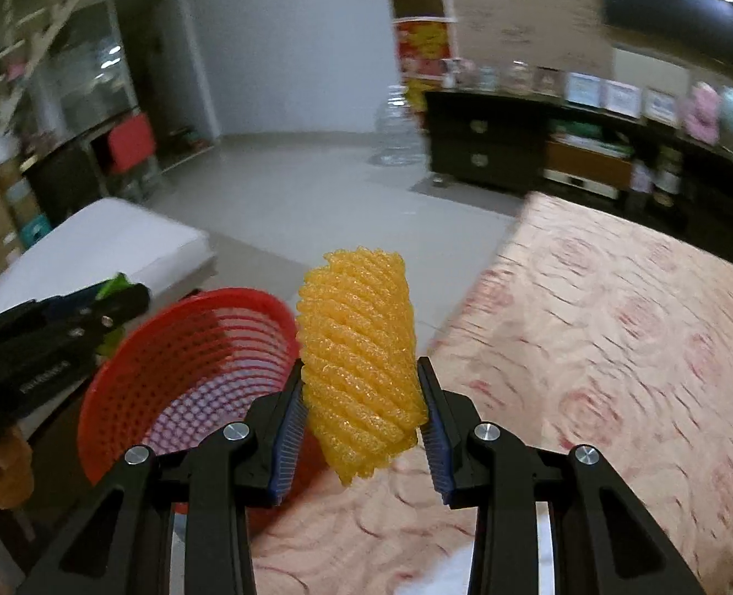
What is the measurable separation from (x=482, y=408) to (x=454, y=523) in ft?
0.298

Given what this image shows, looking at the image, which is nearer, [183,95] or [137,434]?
[137,434]

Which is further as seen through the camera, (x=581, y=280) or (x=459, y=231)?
(x=459, y=231)

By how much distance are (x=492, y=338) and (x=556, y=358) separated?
0.202 feet

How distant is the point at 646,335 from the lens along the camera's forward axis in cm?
24.9

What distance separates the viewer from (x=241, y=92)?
2501 millimetres

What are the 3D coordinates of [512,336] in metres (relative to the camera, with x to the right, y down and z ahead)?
(0.131, 0.035, 0.284)

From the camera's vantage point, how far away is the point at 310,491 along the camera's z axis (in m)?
0.206

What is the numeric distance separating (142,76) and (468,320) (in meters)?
5.065

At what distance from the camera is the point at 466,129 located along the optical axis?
1.156m

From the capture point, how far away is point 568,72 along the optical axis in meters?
0.848

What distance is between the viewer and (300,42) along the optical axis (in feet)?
5.985

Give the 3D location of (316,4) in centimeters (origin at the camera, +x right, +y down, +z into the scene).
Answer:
(-31.0, -186.7, 154.6)

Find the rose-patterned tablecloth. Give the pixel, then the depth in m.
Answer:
(640, 365), 0.228 m

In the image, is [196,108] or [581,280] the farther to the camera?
[196,108]

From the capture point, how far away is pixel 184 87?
9.464 ft

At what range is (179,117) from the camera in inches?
129.82

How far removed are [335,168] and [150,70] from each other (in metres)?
3.707
